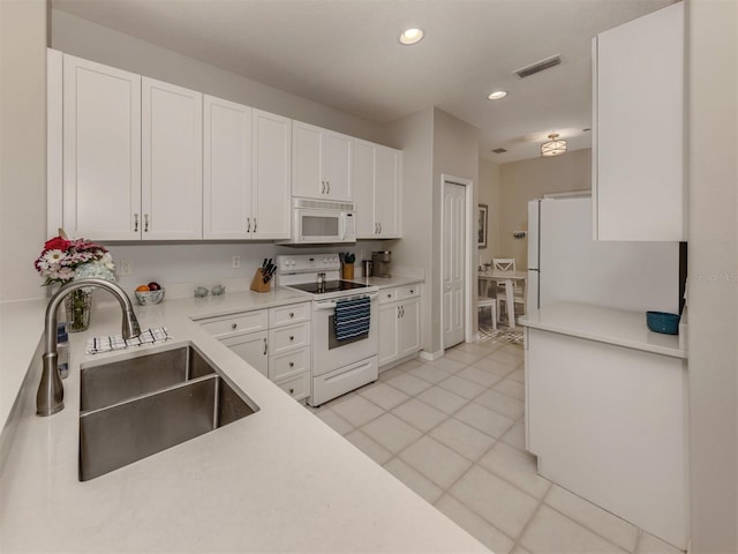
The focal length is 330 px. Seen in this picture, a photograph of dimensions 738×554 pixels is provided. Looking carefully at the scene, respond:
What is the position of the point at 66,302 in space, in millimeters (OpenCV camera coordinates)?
(-1632, 140, 1762)

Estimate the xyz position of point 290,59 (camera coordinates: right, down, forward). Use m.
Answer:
(-0.65, -1.78, 2.68)

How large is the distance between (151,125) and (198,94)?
1.41ft

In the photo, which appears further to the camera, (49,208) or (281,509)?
(49,208)

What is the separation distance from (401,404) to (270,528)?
2.36 metres

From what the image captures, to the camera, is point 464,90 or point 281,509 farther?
point 464,90

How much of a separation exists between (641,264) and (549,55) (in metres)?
1.86

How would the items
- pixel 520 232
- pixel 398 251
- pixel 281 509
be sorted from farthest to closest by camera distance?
pixel 520 232 > pixel 398 251 > pixel 281 509

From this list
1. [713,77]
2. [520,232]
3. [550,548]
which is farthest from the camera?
[520,232]

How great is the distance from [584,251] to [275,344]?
8.25 feet

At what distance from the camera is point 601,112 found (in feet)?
5.37

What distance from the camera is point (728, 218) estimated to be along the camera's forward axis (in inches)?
48.6

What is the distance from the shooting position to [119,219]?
6.82ft

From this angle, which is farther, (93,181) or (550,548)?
(93,181)

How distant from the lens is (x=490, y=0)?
207 centimetres

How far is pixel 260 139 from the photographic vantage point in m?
2.66

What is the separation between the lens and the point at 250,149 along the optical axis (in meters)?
2.61

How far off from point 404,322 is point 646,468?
227 centimetres

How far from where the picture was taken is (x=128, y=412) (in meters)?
1.02

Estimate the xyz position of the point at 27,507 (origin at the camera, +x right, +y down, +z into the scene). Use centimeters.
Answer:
(-63, 42, 60)

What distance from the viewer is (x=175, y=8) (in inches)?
82.2

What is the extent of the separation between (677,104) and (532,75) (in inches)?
77.5

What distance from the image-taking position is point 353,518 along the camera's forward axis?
587mm
